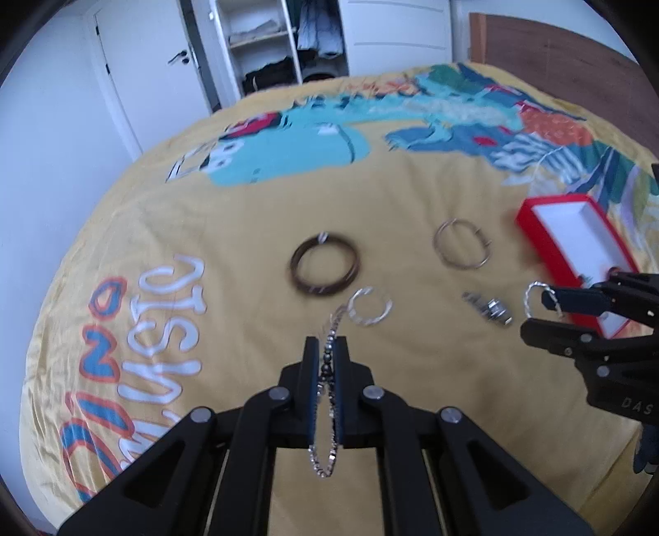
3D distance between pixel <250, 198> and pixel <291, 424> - 35.2 centimeters
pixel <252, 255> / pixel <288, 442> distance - 24.8 centimeters
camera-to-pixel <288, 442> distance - 6.5 centimeters
